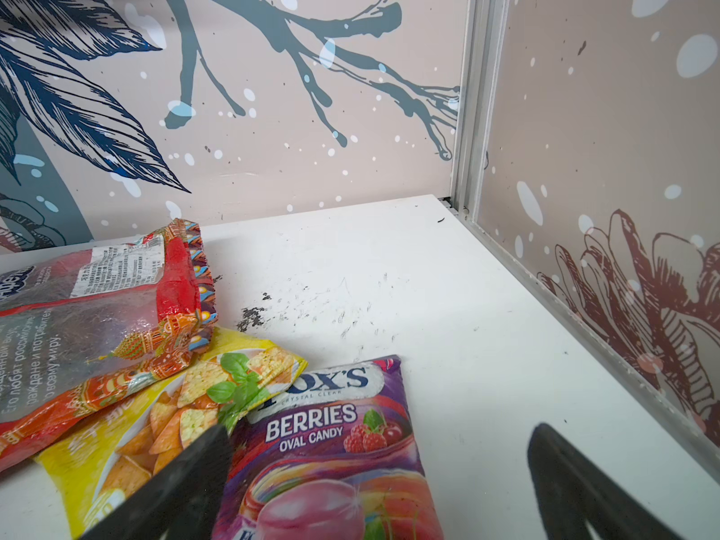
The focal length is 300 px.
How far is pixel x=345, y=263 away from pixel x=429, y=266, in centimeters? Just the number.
9.9
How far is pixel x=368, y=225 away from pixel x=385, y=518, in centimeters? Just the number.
33.6
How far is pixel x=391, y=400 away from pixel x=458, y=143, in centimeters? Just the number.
41.2
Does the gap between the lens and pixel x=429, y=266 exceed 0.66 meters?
nope
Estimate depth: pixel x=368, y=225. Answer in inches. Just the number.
17.1
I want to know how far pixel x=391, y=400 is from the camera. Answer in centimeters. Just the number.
19.7
